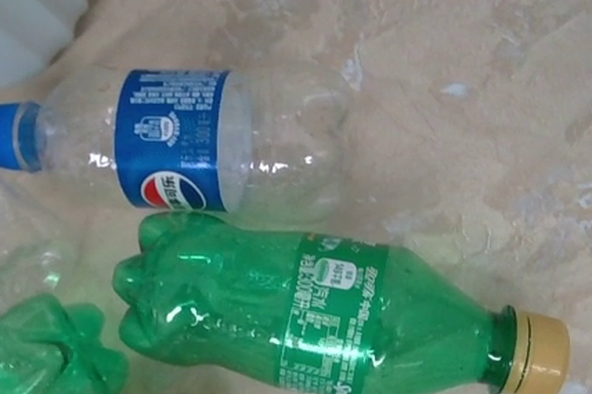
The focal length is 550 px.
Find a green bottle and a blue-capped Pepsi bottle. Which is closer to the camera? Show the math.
Green bottle: pixel (352, 321), depth ≈ 17.9 cm
Blue-capped Pepsi bottle: pixel (246, 144), depth ≈ 20.2 cm
Depths: 17.9 < 20.2
Closer to the camera: green bottle
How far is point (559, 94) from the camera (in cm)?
21.9
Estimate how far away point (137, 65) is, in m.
0.27
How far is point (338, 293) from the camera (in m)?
0.18
